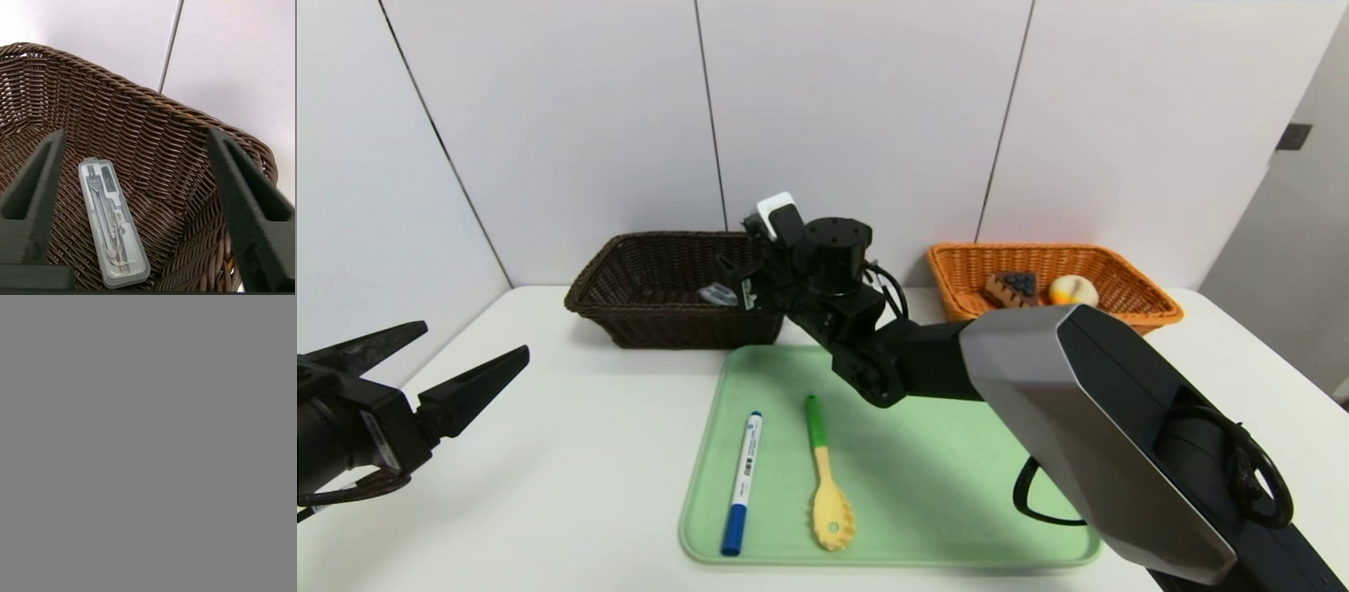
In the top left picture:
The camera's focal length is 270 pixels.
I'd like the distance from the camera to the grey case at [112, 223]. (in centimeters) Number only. 22.3
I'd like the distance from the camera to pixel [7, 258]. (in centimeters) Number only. 6.0
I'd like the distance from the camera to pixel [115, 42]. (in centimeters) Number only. 25.4
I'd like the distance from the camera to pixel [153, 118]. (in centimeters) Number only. 24.6
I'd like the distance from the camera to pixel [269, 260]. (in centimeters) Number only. 7.3
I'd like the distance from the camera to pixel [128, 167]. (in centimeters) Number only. 28.1
